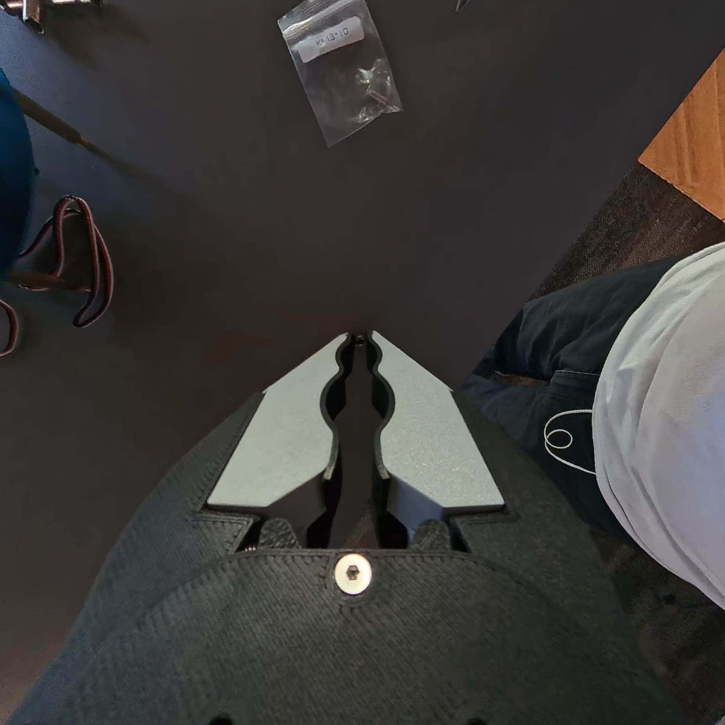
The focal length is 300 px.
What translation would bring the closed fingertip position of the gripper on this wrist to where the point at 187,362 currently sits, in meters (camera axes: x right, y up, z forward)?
(-0.092, -0.014, 0.008)

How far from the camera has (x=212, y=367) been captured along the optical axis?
0.527 feet

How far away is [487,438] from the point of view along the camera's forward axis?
8.0 cm

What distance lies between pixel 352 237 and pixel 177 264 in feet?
0.298

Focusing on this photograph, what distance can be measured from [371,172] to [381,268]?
0.045 meters

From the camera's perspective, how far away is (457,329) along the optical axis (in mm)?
151

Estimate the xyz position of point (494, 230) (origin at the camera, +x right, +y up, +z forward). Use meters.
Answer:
(0.063, 0.063, 0.145)

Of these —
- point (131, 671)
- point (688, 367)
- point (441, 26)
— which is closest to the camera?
point (131, 671)

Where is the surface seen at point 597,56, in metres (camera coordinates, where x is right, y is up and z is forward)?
(0.104, 0.136, 0.135)

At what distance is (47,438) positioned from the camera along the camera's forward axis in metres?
0.169

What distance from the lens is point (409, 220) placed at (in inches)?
5.79

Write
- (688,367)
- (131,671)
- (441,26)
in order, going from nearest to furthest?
1. (131,671)
2. (441,26)
3. (688,367)

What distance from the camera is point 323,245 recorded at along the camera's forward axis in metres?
0.151

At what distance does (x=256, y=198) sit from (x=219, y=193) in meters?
0.019

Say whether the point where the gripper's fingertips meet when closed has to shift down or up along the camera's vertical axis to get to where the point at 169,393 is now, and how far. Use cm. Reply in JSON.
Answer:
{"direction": "down", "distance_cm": 3.1}

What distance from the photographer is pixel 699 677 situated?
4.218 feet

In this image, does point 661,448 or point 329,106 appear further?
point 661,448

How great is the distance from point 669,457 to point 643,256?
4.221 feet

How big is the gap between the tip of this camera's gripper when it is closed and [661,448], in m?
0.242

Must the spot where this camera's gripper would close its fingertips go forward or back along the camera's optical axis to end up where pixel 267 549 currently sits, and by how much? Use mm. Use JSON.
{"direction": "back", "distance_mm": 97}

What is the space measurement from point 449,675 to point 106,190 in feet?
0.728

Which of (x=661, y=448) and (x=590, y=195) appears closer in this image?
(x=590, y=195)

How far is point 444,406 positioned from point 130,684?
0.262 feet

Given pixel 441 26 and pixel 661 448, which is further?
pixel 661 448

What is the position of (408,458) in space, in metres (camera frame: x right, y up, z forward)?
(0.011, -0.023, 0.074)

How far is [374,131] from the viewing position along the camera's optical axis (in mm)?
144

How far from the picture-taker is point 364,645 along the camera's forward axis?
0.043 meters
